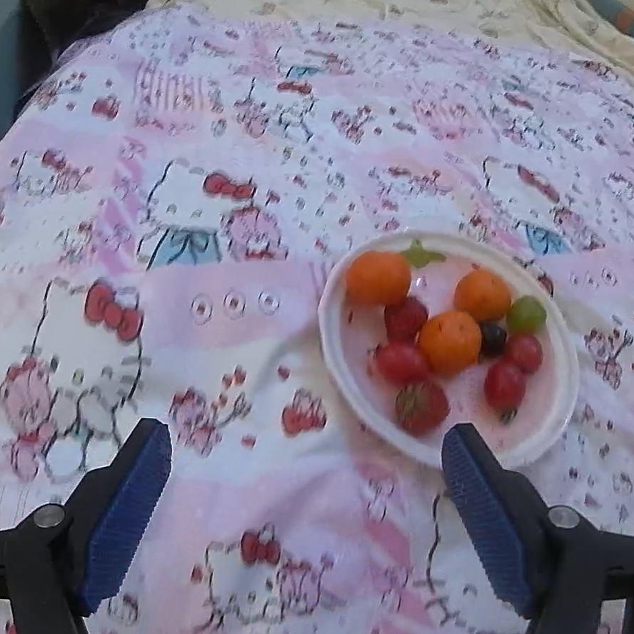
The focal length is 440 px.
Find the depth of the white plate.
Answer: 28.3 cm
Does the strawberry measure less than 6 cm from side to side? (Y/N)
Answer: Y
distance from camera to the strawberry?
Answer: 24.7 cm
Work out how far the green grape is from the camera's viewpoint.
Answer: 30.3 cm
